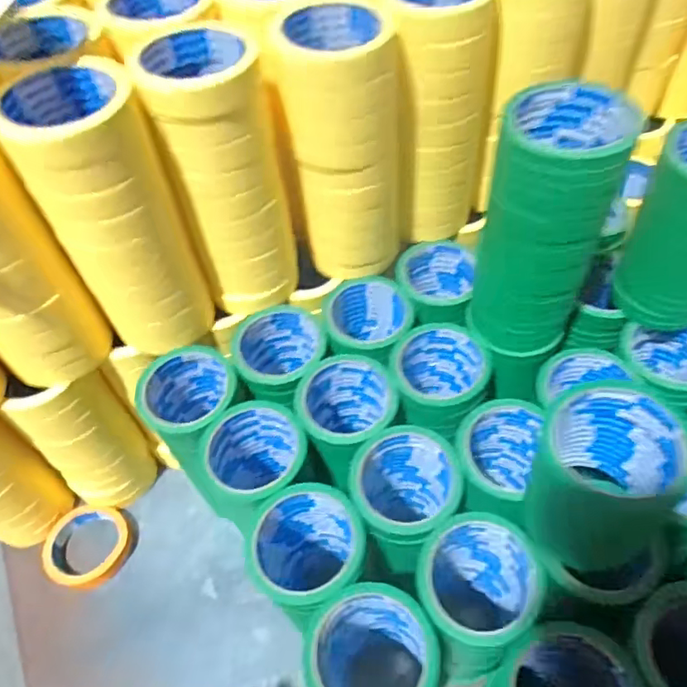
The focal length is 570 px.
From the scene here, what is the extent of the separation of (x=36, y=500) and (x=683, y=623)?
0.66 m

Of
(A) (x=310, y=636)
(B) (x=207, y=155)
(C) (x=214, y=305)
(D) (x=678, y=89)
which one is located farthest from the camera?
(D) (x=678, y=89)

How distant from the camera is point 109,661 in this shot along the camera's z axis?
61.4cm

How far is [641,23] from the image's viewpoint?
58.4cm

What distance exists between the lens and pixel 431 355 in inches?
23.31

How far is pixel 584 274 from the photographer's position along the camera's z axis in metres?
0.47

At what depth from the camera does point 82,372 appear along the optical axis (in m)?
0.56

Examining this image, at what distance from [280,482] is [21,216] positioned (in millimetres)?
287

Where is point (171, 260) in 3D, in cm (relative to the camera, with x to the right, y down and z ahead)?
(-14.7, -7.1, 49.9)

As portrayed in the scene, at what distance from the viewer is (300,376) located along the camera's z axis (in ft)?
1.78

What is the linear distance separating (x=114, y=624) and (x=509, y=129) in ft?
2.08

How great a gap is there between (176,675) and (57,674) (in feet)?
0.40

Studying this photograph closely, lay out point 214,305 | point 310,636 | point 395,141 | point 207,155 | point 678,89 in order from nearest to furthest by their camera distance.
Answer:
1. point 310,636
2. point 207,155
3. point 395,141
4. point 214,305
5. point 678,89

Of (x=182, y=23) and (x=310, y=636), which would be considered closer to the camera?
(x=310, y=636)

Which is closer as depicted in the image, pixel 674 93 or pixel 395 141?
pixel 395 141

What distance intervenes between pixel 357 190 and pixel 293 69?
126 mm

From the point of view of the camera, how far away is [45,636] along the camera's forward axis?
625mm

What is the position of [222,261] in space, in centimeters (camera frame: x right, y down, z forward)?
(-11.3, -7.7, 54.1)

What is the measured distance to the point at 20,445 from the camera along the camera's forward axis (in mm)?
606

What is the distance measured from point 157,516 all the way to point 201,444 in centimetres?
26.2

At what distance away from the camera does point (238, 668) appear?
61.6cm

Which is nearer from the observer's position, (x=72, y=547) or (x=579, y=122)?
(x=579, y=122)

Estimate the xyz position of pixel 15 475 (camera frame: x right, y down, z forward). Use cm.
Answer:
(-35.3, 14.3, 62.7)
